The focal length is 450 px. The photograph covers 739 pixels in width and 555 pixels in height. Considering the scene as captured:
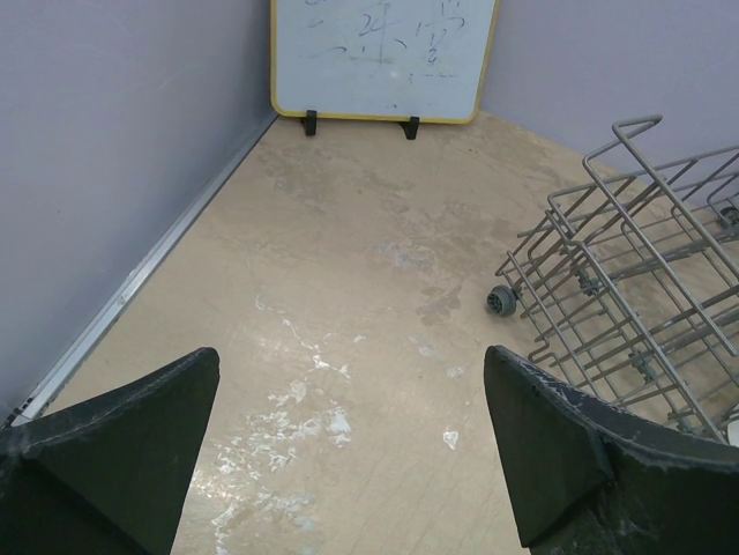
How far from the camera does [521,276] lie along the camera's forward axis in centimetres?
52.1

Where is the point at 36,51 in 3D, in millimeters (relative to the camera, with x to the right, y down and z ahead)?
(-219, -149, 288)

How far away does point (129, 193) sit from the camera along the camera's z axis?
431 millimetres

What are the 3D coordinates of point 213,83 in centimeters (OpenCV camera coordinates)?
(-18.0, -21.9, 49.4)

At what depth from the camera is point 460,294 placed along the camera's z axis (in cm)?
52.5

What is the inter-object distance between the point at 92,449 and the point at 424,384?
1.300 ft

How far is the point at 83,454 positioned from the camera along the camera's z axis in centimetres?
8.0

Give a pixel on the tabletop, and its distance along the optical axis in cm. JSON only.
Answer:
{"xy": [346, 254], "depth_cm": 51.8}

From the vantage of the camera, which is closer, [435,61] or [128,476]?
[128,476]

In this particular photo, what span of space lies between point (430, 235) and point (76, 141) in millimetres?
373

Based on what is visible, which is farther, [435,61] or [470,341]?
[435,61]

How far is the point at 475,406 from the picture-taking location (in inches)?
18.01

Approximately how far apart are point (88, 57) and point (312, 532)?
1.333ft

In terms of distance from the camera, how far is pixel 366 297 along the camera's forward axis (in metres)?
0.495

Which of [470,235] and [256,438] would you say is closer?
[256,438]

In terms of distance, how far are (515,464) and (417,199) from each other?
497 millimetres

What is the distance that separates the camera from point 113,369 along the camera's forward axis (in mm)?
398

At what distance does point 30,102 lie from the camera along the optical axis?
29.7 cm
